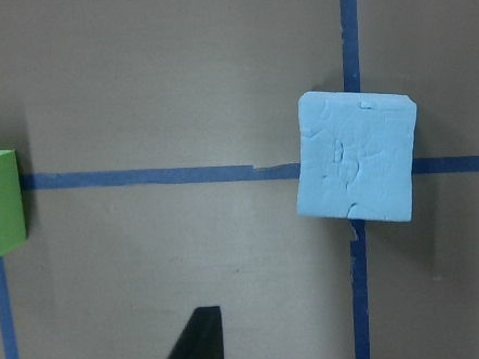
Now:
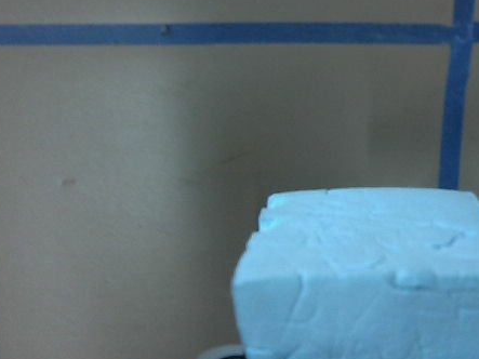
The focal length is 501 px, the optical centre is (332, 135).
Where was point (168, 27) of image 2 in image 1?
out of view
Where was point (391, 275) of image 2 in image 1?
moved
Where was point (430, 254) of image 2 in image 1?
moved
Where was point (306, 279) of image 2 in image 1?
moved
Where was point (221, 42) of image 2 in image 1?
out of view
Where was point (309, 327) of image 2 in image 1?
moved
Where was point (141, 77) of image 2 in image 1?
out of view
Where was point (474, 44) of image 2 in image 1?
out of view
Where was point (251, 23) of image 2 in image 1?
out of view
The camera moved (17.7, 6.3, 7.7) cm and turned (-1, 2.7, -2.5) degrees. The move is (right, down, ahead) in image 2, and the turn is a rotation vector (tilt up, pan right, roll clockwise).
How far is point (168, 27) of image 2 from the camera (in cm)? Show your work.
Same point in image 1: out of view, so can't triangulate
Depth: about 23.5 cm
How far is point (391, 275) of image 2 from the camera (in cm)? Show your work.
Same point in image 1: it moved, so can't triangulate
Depth: about 10.7 cm
